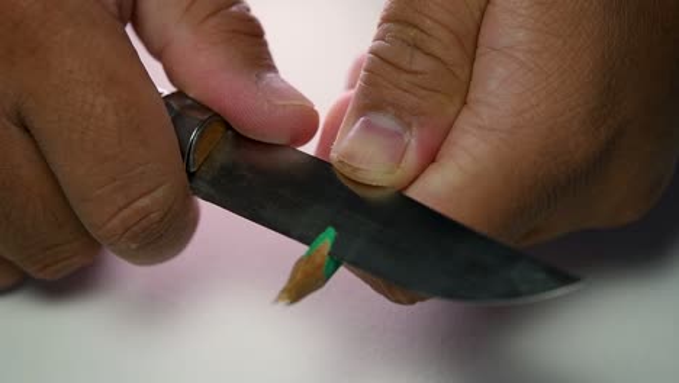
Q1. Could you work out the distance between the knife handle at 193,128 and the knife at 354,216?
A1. Around 4.6 cm.

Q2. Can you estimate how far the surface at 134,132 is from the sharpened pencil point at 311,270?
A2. Around 5.2 cm.

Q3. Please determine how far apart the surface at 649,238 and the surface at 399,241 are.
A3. Around 9.3 cm.

